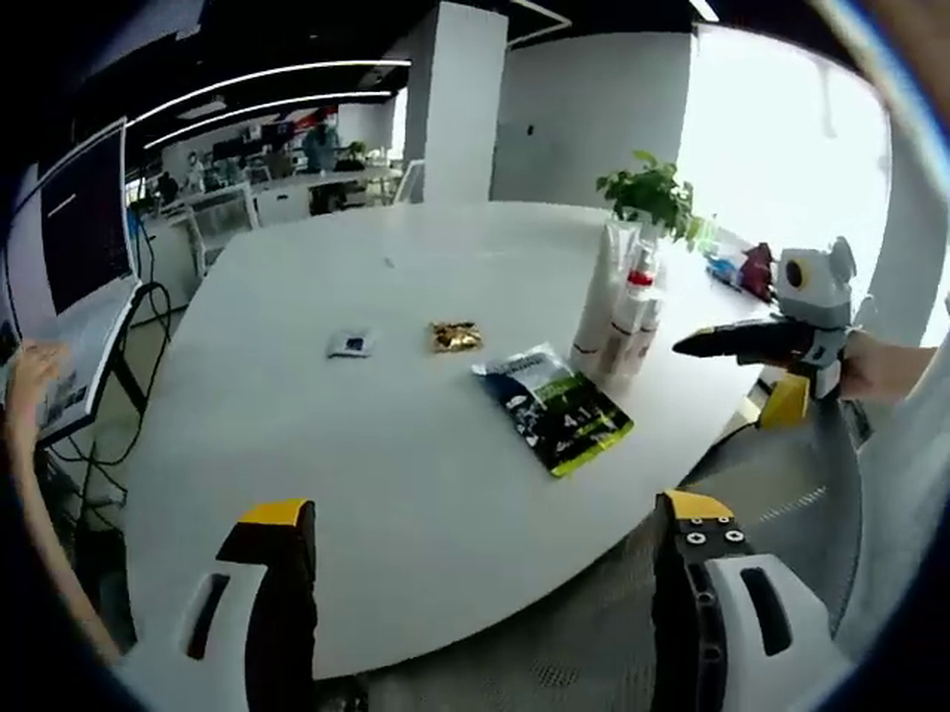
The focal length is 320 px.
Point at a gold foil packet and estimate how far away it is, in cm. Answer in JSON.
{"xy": [456, 337], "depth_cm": 40.9}
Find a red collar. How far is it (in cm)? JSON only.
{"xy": [640, 278], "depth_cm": 32.2}
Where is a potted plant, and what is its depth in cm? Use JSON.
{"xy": [655, 190], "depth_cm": 83.2}
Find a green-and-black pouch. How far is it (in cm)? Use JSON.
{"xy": [554, 413], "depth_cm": 31.7}
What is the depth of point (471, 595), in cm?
17.3
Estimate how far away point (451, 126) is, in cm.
232.7
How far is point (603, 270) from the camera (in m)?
0.296
